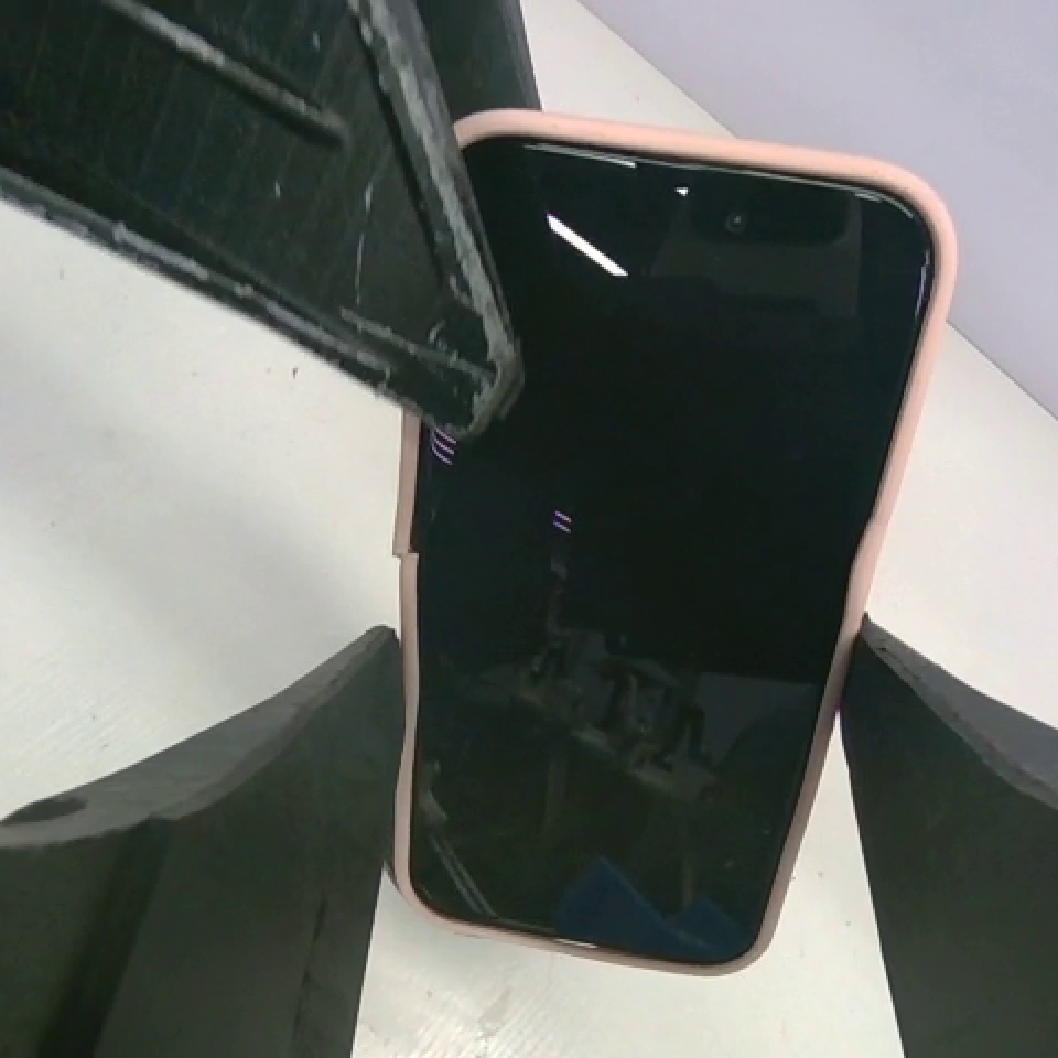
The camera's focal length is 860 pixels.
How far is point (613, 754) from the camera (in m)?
0.147
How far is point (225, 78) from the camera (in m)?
0.091
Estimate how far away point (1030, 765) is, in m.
0.085
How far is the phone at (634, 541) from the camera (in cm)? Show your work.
Physical size ≈ 7.4 cm
Endpoints: (400, 501), (871, 583)
Size in the image = sqrt((871 - 400)^2 + (583 - 501)^2) = 478 px
Distance = focal length * physical size / size in the image = 860 * 7.4 / 478 = 13.3 cm
